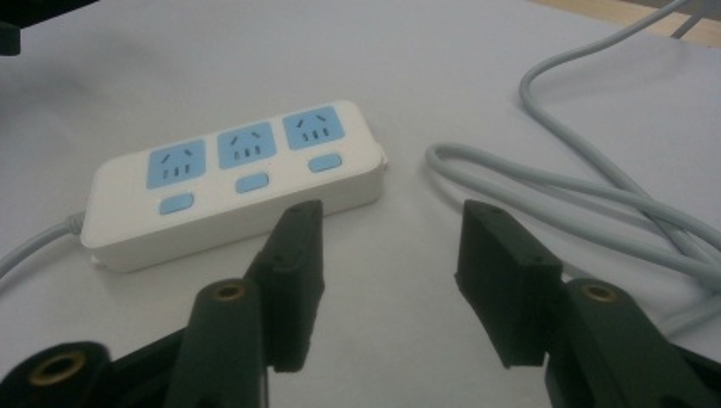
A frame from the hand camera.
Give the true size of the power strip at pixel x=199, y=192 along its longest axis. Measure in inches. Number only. 6.3
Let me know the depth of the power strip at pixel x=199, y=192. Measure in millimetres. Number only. 201
